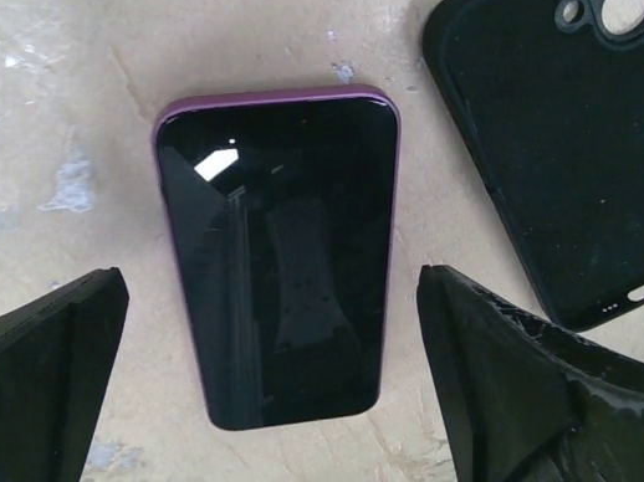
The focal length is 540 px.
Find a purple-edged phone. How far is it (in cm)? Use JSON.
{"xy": [276, 159], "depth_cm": 15.6}
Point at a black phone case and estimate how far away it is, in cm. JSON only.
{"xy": [588, 108], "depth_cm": 16.7}
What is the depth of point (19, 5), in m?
0.133
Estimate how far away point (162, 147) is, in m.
0.149
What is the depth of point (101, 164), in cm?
15.9
